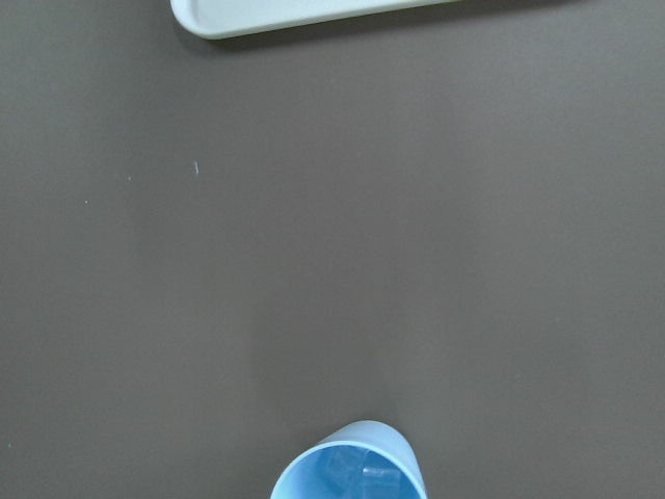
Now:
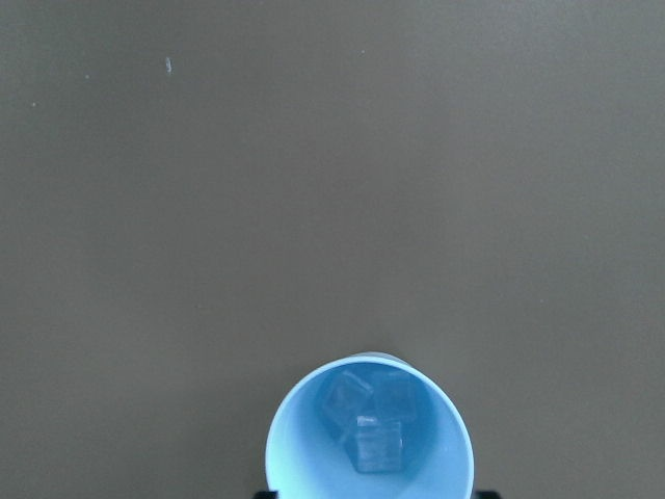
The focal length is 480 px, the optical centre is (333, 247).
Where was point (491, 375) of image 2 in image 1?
[476, 441]
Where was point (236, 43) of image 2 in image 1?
[251, 148]
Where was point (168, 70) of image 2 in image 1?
[196, 172]
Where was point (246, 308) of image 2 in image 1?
[262, 377]
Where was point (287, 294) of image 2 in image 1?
[296, 366]
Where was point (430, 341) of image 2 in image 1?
[421, 409]
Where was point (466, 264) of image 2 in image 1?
[451, 340]
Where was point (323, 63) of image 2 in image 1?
[325, 165]
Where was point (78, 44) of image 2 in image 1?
[122, 151]
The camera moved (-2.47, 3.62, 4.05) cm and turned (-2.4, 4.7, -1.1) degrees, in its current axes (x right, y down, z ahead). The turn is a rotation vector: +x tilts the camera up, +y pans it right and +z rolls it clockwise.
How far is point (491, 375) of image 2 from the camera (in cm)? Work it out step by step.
Match in image 1: (476, 441)
Lens distortion: small
Corrected for the turn = (476, 441) rotated by (2.4, -4.7, 1.1) degrees = (429, 417)
Disparity in x = 429 - 491 = -62 px
Pixels from centre = 429 - 333 = 96 px
Depth = (focal length * move right - pixels from centre * move ahead) / disparity = (480 * (-2.47) - 96 * 4.05) / (-62) = (-1185.6 - 388.8) / (-62) = -1574.4 / (-62) = 25.4 cm
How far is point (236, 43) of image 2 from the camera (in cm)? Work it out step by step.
Match in image 1: (251, 148)
Lens distortion: small
Corrected for the turn = (251, 148) rotated by (2.4, -4.7, 1.1) degrees = (211, 123)
Disparity in y = 123 - 43 = 80 px
Pixels from centre = 123 - 247 = -124 px
Depth = (focal length * move down - pixels from centre * move ahead) / disparity = (480 * 3.62 - (-124) * 4.05) / 80 = (1737.6 - (-502.2)) / 80 = 2239.8 / 80 = 28.0 cm
